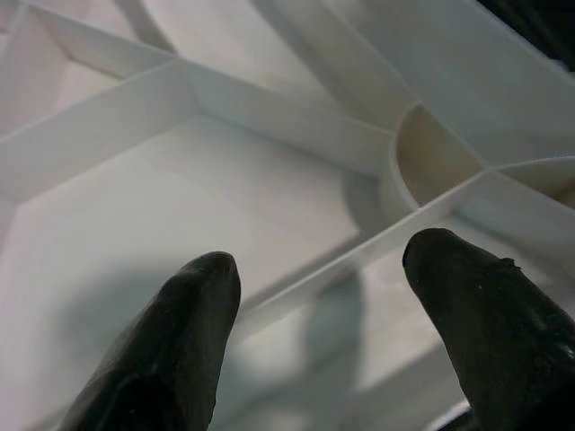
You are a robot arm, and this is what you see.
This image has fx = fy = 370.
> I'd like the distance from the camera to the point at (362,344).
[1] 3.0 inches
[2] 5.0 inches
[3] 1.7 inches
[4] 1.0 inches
[2]
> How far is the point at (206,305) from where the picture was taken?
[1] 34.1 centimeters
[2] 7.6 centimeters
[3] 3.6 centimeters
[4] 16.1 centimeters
[2]
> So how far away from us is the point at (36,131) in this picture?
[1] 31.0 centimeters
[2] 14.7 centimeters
[2]
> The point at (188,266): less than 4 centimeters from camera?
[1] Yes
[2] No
[2]
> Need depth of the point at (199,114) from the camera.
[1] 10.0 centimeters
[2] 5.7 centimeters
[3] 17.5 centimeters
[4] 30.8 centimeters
[3]
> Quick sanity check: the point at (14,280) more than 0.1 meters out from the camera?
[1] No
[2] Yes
[2]
